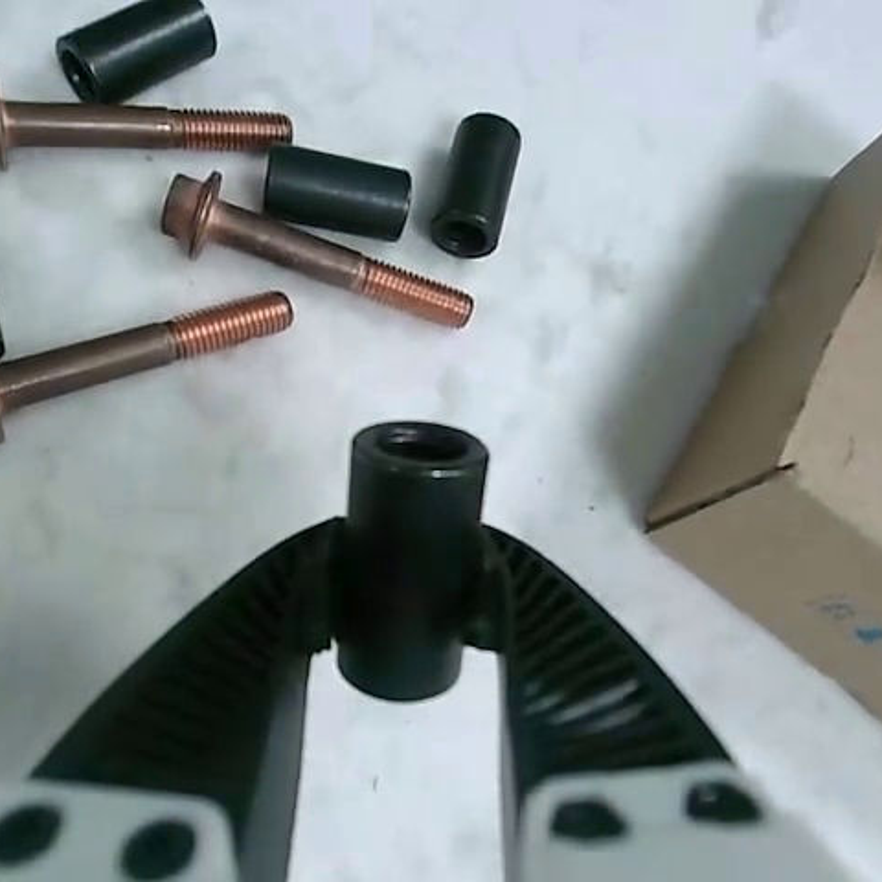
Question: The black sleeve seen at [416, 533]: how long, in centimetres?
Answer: 4.2 centimetres

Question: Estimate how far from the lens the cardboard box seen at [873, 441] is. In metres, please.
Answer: 0.225 metres

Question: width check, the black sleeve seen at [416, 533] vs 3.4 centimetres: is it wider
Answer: No

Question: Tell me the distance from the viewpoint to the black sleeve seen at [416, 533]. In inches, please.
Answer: 4.5 inches

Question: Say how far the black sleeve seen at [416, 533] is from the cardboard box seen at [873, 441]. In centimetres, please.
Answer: 16.3 centimetres

